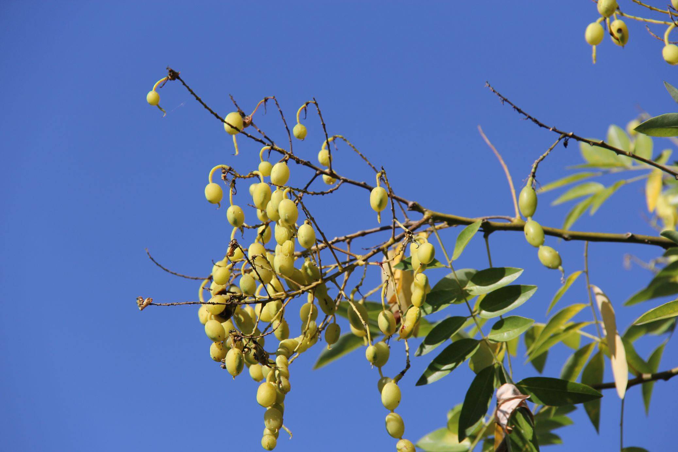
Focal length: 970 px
[request] How far does the camera sit from the yellowing leaf at pixel (x=653, y=188)? A rough figure will do. Spell it out.
[reply] six hundred eighty-five millimetres
[request] Kindly provide the distance between the green leaflet at pixel (x=556, y=391) and the yellowing leaf at pixel (x=653, y=188). A rough figure will do. Spell it out.
[reply] two hundred seventy millimetres
[request] Work out how far the spot at pixel (x=320, y=331) is from the spot at pixel (x=423, y=253). A rough figure will do. Spell it out.
[reply] sixty-one millimetres
[request] what depth is the green leaflet at pixel (x=556, y=391) at
A rough figure will do. Spell it out.
[reply] four hundred sixty-five millimetres
[request] What's the z-distance of the spot at pixel (x=320, y=331) from the camera? A rough figure will do. Spell it out.
[reply] four hundred fifty-four millimetres
[request] Next, the distance between the spot at pixel (x=278, y=360) and the spot at pixel (x=482, y=283). A rough figure will do. Spell it out.
[reply] one hundred thirteen millimetres
